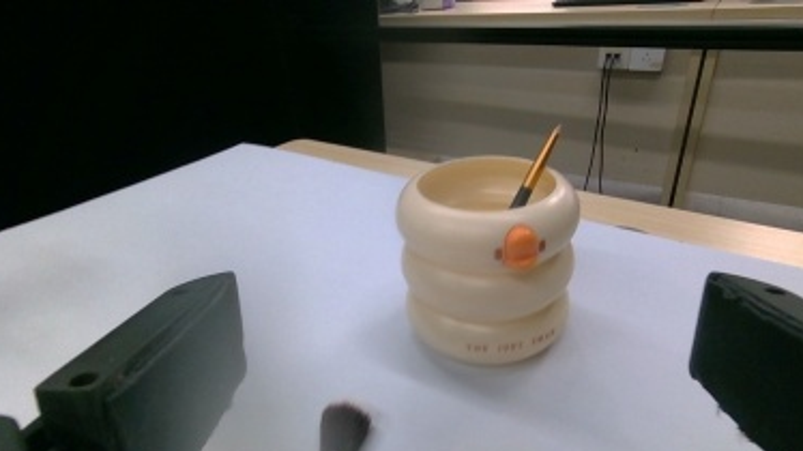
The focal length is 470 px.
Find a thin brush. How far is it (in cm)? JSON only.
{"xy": [344, 419], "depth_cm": 23.4}
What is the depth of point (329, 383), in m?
0.277
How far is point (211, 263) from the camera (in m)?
0.404
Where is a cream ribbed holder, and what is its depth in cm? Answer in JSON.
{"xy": [486, 252], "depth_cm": 23.1}
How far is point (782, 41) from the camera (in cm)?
86.3
